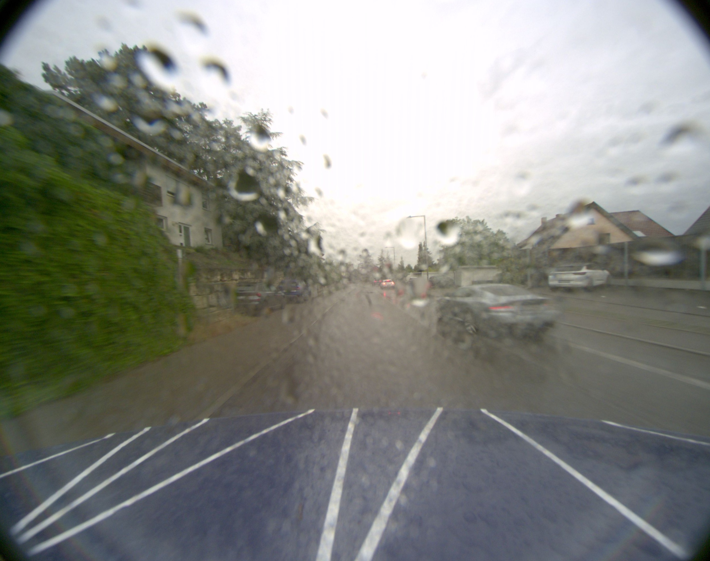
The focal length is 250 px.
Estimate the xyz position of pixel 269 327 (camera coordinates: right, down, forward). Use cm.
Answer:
(-313, 160, 901)

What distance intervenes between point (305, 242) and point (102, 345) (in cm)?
1787

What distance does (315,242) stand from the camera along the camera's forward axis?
2415 cm

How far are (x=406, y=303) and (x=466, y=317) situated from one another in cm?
930

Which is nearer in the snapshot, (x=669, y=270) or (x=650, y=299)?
(x=650, y=299)

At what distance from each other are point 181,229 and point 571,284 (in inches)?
970

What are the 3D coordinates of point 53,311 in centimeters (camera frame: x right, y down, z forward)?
(-452, 42, 372)

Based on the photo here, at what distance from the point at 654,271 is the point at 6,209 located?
23.4m

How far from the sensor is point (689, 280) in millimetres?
12107

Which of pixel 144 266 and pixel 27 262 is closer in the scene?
pixel 27 262

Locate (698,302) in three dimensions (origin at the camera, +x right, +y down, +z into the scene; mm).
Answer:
(13273, 756, 9668)

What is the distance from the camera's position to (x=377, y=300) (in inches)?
741

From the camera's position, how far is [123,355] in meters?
4.49

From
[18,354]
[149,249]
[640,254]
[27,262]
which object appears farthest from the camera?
[640,254]

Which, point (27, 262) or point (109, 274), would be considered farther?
point (109, 274)

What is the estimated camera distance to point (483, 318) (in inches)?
224

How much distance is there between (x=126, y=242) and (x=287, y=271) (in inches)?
668

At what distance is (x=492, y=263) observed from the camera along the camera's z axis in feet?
93.5

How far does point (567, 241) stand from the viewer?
28516mm

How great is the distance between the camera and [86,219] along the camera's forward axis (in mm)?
4802

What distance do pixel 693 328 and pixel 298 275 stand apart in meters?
21.6

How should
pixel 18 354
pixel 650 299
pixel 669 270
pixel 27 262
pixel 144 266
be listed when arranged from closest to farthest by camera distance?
pixel 18 354
pixel 27 262
pixel 144 266
pixel 650 299
pixel 669 270

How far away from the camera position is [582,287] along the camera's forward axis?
13.4 m
